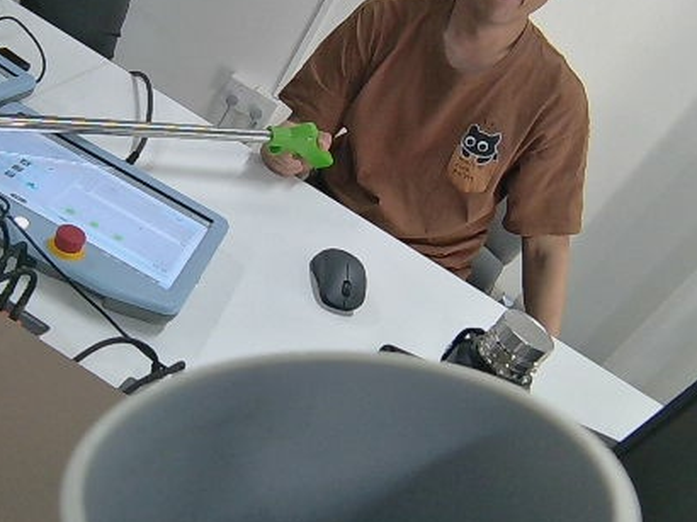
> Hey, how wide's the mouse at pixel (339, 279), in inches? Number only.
2.7
